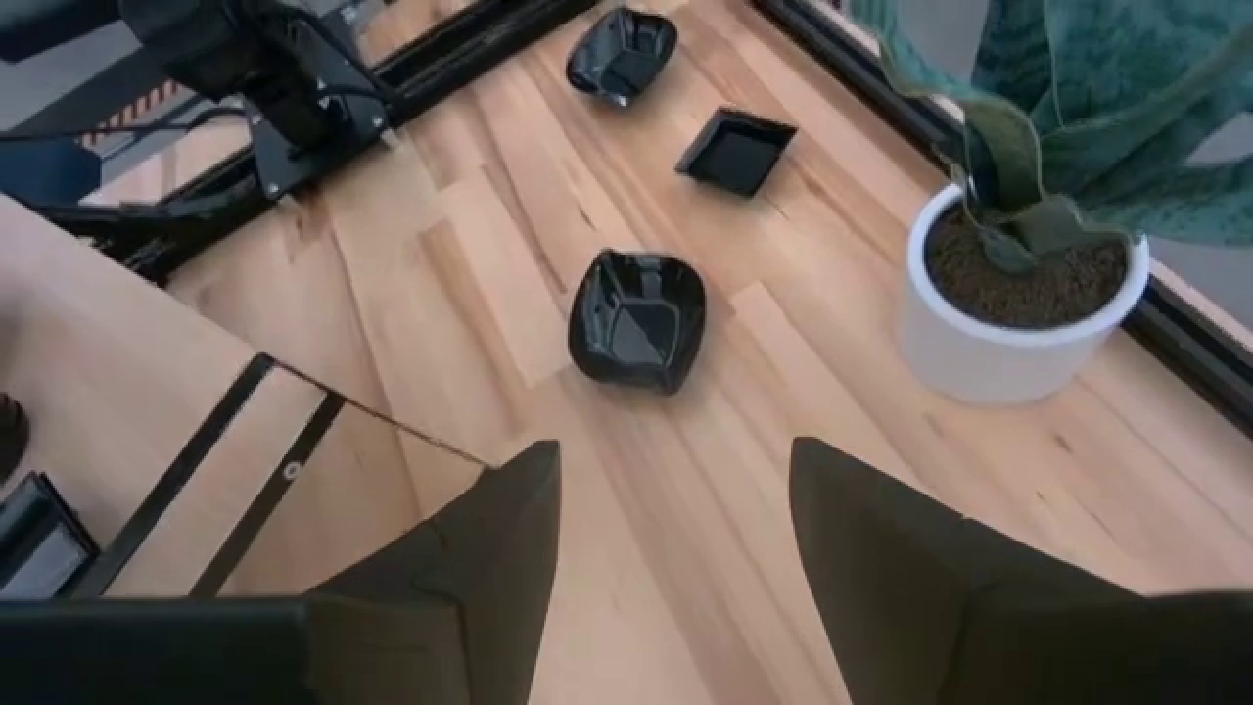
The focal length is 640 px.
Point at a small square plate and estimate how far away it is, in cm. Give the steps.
Pixel: (729, 159)
Edge pixels: (713, 184), (756, 116)
Span in the image = sqrt((756 - 713)**2 + (184 - 116)**2) = 80 px
Real span ~ 5.6 cm
Distance from the camera = focal length * real span / span in the image = 640 * 5.6 / 80 = 44.8 cm
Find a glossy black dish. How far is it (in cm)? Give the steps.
Pixel: (637, 316)
Edge pixels: (574, 308), (701, 331)
Span in the image = sqrt((701 - 574)**2 + (331 - 308)**2) = 129 px
Real span ~ 7.8 cm
Distance from the camera = focal length * real span / span in the image = 640 * 7.8 / 129 = 38.7 cm
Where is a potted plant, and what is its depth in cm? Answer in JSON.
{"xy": [1111, 79], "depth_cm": 21.7}
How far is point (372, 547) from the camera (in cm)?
39.2
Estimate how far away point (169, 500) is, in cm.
21.8
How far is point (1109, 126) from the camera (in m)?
0.19
